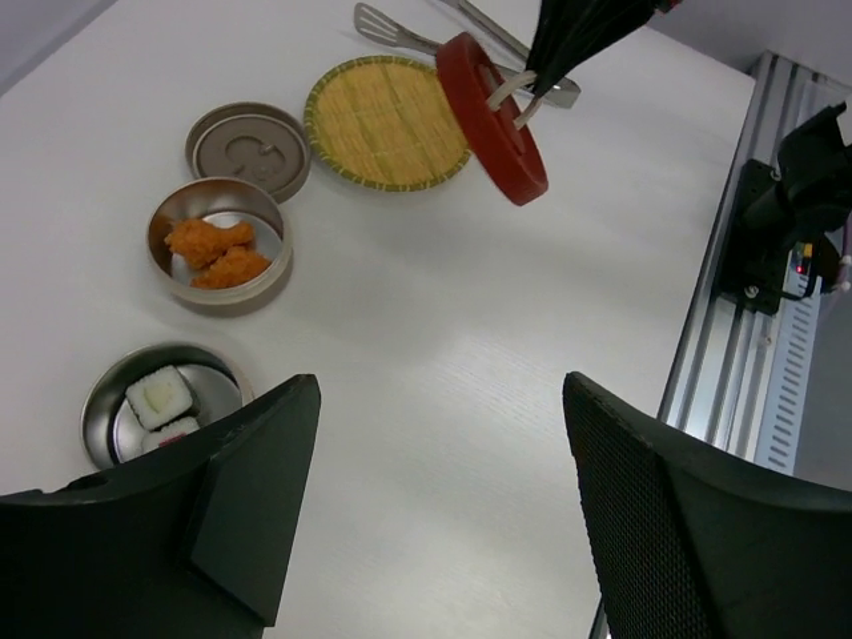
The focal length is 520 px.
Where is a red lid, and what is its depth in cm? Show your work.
Location: (507, 152)
Endpoints: (449, 41), (533, 199)
Size in pixels = √((533 − 449)² + (199 − 41)²) = 179 px
Actual size ≈ 10.6 cm
Depth = focal length × actual size / size in pixels = 520 × 10.6 / 179 = 30.8 cm
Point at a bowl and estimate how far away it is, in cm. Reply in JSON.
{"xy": [220, 200], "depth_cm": 46.7}
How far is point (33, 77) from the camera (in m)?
0.512
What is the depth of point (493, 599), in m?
0.403
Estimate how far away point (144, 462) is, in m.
0.086
